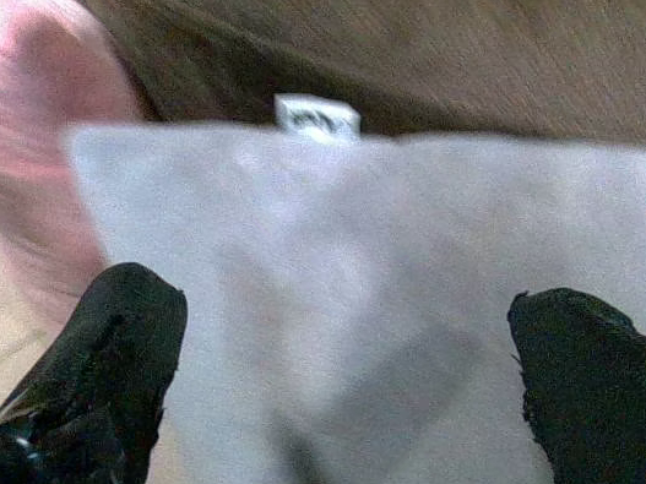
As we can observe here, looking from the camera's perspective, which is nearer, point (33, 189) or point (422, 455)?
point (422, 455)

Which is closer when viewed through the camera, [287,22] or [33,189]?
[287,22]

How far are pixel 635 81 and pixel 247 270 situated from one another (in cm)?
12.7

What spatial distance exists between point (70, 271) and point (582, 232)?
30.9 centimetres

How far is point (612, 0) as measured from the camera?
0.15 metres

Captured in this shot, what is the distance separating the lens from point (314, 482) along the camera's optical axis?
137 mm

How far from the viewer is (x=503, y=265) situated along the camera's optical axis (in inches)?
5.05

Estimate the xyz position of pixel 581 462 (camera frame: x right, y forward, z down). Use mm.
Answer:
(41, 80, 35)

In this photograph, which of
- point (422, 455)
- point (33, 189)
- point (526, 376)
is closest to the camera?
point (526, 376)

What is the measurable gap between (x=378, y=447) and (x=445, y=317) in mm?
38

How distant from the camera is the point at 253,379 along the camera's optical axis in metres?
0.15

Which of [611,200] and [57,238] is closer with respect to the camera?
[611,200]

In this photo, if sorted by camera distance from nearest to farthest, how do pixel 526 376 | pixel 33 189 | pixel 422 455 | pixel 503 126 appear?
pixel 526 376, pixel 422 455, pixel 503 126, pixel 33 189

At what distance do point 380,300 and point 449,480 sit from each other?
0.157ft

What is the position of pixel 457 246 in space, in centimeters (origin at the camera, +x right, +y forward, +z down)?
(3.6, 13.4, 0.1)

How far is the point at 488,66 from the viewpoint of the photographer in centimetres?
15.7

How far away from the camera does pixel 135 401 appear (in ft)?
0.24

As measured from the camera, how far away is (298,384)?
0.459 feet

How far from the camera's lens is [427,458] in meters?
0.12

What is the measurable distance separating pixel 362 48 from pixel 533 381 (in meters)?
0.12

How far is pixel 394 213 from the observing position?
143 millimetres

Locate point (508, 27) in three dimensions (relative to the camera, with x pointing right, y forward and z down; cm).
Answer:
(5.7, 15.6, -6.6)
